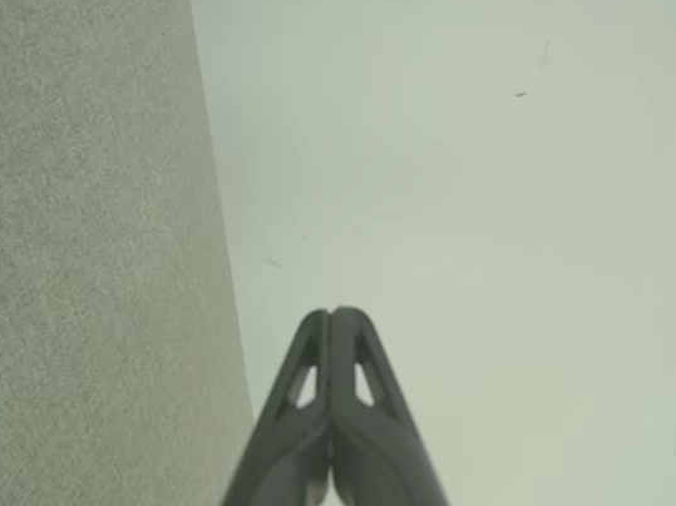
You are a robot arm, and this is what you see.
**What depth does the camera see point (x=661, y=35) at in m? Leave out the unit.**
0.446

**quick q: point (x=556, y=53) under 0.7 meters from the cam?**
yes

**I want to know how far point (x=448, y=4) is from the camera. Answer in m. Leave out the unit.**
0.450

**What is the distance between the camera and point (x=620, y=98) in m? Leave out the unit.**
0.461

**In three-dimensional space, how far apart are point (x=661, y=35) and point (x=556, y=53) in m? Leave out the unit.**
0.073

**How far is point (x=620, y=98) located from point (x=448, y=4) in m? Leave out the unit.**
0.144

